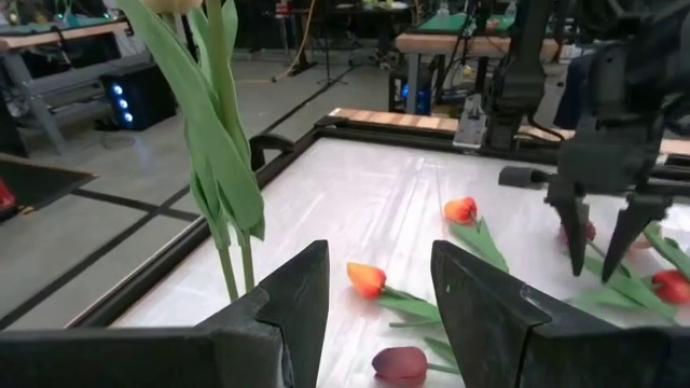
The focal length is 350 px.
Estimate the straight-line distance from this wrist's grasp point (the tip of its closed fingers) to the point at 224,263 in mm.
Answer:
103

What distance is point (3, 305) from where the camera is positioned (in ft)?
4.77

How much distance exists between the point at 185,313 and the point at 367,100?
331.1cm

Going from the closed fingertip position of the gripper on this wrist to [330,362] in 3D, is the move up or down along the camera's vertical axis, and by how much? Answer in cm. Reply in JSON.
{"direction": "down", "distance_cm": 13.1}

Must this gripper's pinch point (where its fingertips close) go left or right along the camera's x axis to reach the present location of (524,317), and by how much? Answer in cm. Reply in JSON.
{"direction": "right", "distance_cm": 2.1}

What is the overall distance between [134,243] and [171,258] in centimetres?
162.1

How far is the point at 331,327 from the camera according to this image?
0.35 metres

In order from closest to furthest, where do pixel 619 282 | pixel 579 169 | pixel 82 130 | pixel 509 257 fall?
pixel 579 169 < pixel 619 282 < pixel 509 257 < pixel 82 130

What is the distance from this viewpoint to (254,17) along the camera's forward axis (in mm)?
4881

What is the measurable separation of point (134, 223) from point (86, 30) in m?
1.81

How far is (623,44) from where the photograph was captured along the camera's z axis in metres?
0.28

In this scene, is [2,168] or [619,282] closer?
[619,282]

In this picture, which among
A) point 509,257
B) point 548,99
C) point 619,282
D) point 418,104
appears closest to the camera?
point 619,282

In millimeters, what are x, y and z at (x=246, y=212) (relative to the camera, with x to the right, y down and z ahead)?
(-43, 7, 147)

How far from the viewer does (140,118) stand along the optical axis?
3.04 metres

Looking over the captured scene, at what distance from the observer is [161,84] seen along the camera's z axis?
123.38 inches

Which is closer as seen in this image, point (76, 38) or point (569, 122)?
point (569, 122)

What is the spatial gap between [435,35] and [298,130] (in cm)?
136.7

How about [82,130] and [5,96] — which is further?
[82,130]

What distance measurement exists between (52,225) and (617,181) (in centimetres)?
248.7

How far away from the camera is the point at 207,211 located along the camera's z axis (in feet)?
0.56

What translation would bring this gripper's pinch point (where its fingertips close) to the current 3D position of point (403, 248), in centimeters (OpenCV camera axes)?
(6.0, 4.6, 33.6)

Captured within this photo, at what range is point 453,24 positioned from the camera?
6.869ft

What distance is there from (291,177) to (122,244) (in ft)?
5.24

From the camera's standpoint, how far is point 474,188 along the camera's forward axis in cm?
55.9

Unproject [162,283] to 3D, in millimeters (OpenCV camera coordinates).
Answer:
(-217, 101, 404)

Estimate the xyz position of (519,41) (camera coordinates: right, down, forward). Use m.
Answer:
(0.266, -0.243, 0.541)
